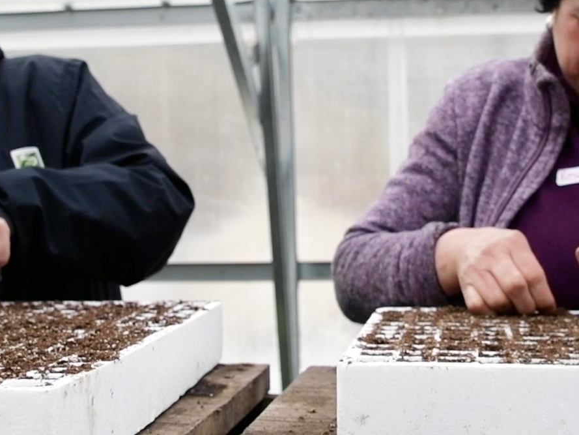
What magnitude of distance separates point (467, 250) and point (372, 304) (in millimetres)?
257

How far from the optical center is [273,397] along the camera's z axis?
1087 mm

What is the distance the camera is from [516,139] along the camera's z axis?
1351mm

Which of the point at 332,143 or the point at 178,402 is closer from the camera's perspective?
the point at 178,402

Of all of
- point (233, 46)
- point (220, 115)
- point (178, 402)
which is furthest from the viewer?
point (220, 115)

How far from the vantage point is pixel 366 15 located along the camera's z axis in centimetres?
296

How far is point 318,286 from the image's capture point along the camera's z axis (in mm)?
3219

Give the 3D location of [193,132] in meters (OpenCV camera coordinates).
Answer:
(-0.37, -0.33, 3.23)

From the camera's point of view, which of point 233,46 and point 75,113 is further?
point 233,46

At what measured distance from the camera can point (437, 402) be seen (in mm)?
722

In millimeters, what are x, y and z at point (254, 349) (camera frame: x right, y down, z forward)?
(-133, 522, 3358)

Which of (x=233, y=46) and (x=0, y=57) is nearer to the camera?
(x=0, y=57)

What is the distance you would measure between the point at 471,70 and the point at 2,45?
2359 millimetres

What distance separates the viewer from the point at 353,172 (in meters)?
3.14

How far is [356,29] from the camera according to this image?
3006 mm

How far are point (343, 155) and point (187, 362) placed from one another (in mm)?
2234

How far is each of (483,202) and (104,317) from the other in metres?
0.66

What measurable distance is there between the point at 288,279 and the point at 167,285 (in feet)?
1.73

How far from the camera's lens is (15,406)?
670 mm

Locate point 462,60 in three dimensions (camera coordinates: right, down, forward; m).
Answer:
(0.63, -0.57, 2.95)

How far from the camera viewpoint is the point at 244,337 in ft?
11.0

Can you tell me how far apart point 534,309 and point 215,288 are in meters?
2.39

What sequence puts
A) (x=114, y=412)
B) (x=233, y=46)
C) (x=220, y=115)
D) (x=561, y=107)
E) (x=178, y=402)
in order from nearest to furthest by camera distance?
1. (x=114, y=412)
2. (x=178, y=402)
3. (x=561, y=107)
4. (x=233, y=46)
5. (x=220, y=115)
